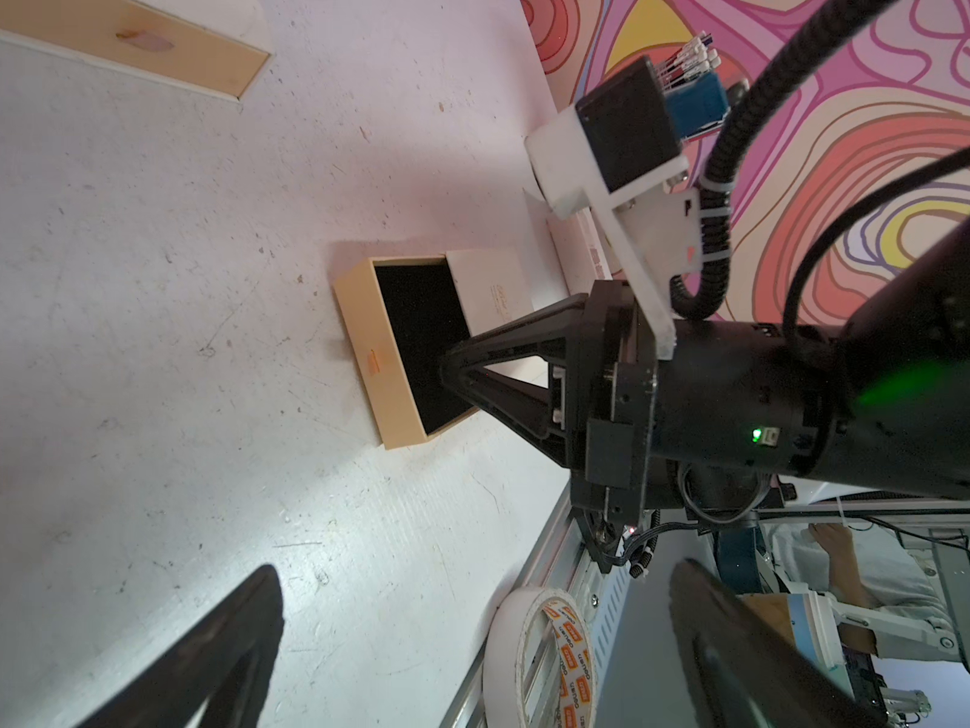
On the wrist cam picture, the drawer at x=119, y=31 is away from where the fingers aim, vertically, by 119 mm up.
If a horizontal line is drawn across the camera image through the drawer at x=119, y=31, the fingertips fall below it.
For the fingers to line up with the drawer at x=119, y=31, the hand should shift 124 mm to the left.
